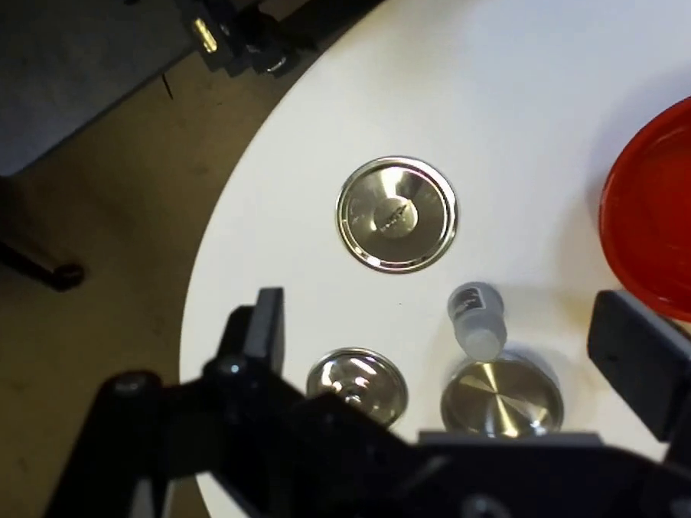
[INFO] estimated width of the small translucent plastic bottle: 3.6 cm
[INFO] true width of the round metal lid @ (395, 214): 9.9 cm
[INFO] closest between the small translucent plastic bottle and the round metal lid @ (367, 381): The small translucent plastic bottle
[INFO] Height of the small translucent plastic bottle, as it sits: 8.0 cm
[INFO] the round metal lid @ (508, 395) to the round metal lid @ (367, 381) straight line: 12.3 cm
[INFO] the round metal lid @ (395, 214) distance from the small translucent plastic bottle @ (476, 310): 10.2 cm
